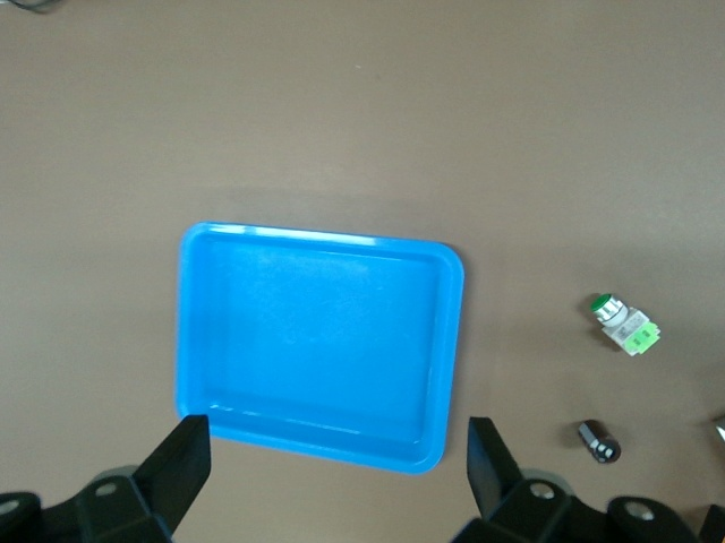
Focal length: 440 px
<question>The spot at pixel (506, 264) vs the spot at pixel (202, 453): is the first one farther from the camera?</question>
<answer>Yes.</answer>
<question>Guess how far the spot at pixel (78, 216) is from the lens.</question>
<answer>576mm.</answer>
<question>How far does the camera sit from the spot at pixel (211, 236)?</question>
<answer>Looks like 523mm.</answer>
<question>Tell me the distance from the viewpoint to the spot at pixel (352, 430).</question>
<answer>That's 532mm.</answer>
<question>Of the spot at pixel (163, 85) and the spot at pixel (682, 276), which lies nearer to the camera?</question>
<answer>The closer one is the spot at pixel (682, 276).</answer>
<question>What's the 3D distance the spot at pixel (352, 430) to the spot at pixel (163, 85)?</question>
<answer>I get 482mm.</answer>
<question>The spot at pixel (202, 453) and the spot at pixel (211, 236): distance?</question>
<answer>About 413mm.</answer>
